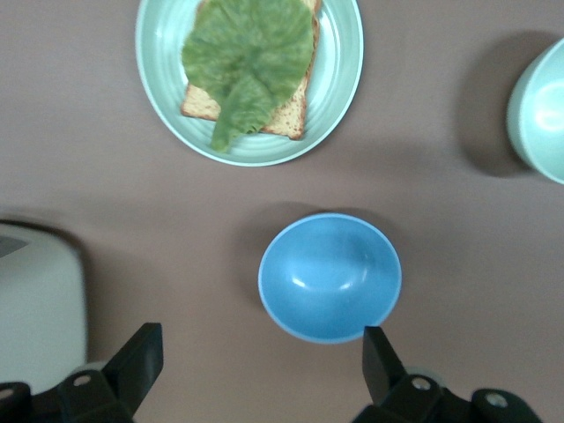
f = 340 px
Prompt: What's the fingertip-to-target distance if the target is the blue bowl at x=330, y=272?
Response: 21.8 cm.

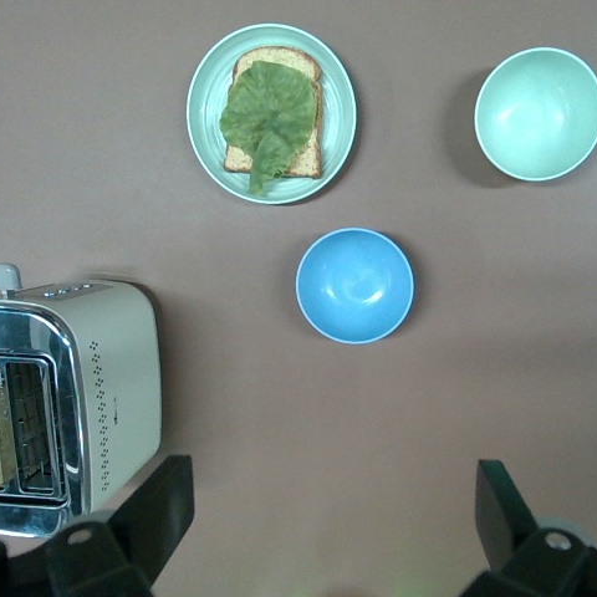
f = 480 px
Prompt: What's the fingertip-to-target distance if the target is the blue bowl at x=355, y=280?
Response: 44.4 cm.

